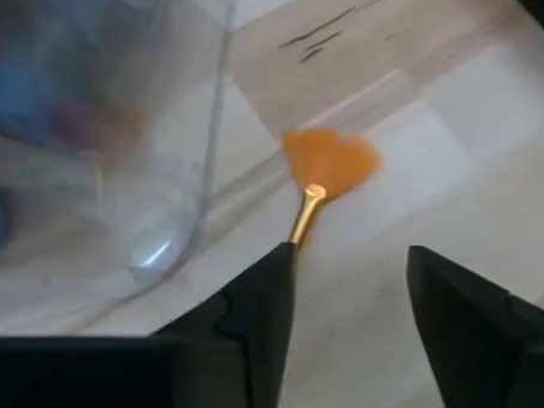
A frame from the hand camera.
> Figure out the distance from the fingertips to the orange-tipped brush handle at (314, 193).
2.9 centimeters
